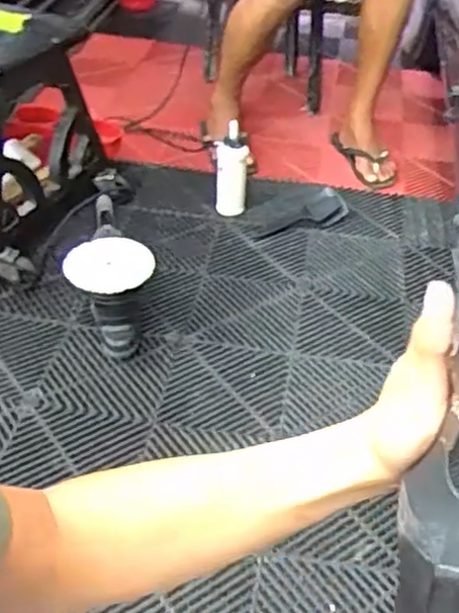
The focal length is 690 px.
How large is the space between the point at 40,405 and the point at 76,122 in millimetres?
627

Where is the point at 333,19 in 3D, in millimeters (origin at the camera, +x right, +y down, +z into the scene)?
(377, -1034, 2572)

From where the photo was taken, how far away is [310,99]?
1.991 metres

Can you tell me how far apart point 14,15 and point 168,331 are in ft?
2.229

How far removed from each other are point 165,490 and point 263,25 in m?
1.283

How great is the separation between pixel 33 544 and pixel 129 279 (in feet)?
2.356

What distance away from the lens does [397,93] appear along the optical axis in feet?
7.052

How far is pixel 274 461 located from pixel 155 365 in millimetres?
797

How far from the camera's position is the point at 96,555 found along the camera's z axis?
389 millimetres

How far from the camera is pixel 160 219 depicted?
1.520 meters

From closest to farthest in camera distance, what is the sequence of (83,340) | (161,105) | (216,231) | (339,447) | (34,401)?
(339,447)
(34,401)
(83,340)
(216,231)
(161,105)

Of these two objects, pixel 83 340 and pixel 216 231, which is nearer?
pixel 83 340

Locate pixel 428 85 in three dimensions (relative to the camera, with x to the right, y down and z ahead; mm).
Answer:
(628, -695, 2214)

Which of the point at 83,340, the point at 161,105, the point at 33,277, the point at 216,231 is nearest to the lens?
the point at 83,340

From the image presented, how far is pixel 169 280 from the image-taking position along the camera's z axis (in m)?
1.343

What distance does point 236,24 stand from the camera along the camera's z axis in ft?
5.096

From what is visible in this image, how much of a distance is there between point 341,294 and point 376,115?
0.940m

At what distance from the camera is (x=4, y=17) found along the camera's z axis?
1.374 m

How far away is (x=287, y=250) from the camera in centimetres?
144.4

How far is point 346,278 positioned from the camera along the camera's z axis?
135.2cm

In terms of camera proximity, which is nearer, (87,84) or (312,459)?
(312,459)

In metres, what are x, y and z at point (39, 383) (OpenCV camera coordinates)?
(-0.304, 0.125, 1.116)

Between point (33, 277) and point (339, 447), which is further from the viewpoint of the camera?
point (33, 277)
